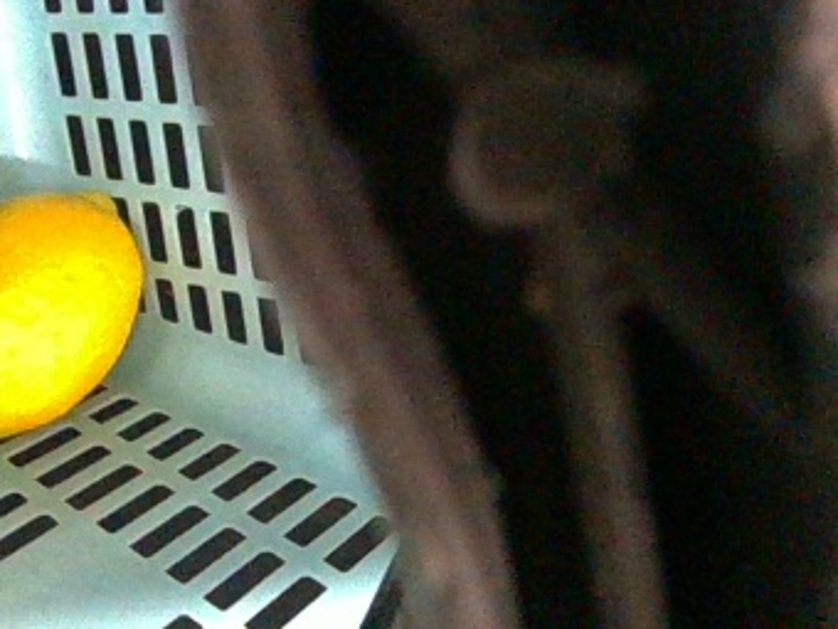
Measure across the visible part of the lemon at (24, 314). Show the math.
True size ≈ 6.6 cm
Endpoints: (5, 206), (44, 422)
Apparent size = sqrt((44 - 5)^2 + (422 - 206)^2) = 219 px
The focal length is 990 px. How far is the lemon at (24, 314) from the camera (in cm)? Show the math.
Distance = focal length * true size / apparent size = 990 * 6.6 / 219 = 29.8 cm
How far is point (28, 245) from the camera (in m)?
0.287
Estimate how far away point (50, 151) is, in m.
0.324
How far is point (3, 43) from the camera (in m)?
0.314
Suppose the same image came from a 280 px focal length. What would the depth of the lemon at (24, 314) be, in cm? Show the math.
Distance = focal length * true size / apparent size = 280 * 6.6 / 219 = 8.4 cm
